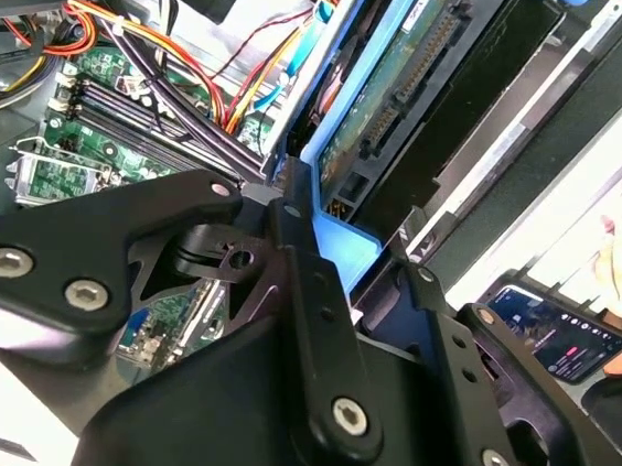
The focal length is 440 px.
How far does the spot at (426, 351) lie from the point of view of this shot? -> About 9 centimeters.
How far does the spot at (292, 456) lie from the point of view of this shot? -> About 6 centimeters.
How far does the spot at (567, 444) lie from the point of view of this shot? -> About 9 centimeters.
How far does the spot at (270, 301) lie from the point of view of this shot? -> About 9 centimeters.
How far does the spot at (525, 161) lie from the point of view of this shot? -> About 17 centimeters.
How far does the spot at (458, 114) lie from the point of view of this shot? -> About 12 centimeters.
